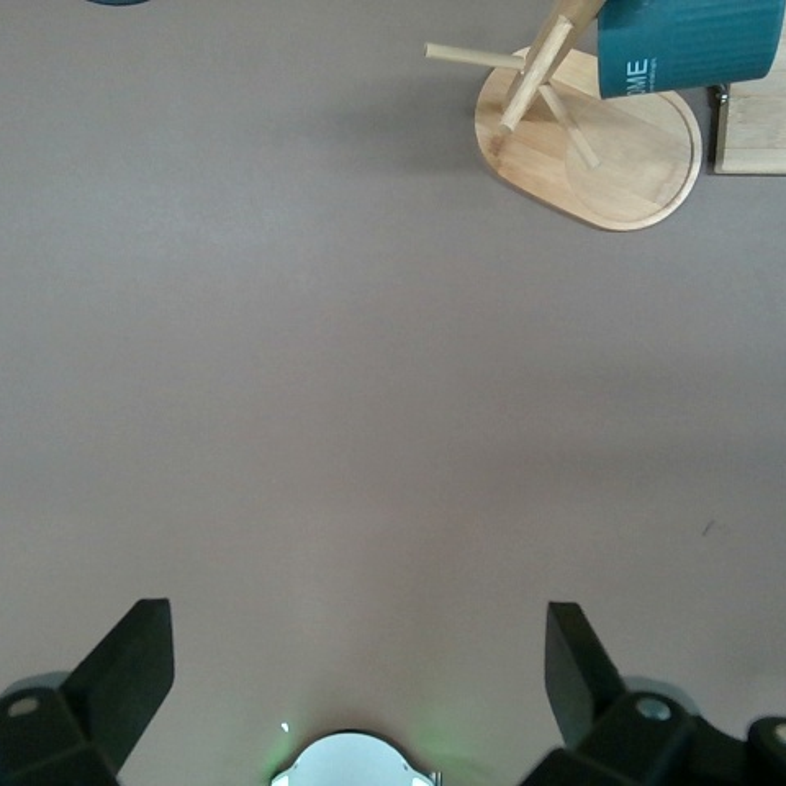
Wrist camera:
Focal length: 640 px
Project the fingertip-to-cup at (686,43) vector onto the approach axis: how long is it? I need it in cm. Answer: 21.8 cm
how much do i slide the jaws over and up or down so they're lined up on the cup at (686,43)
I need it in cm. Answer: right 17.5 cm, up 24.8 cm
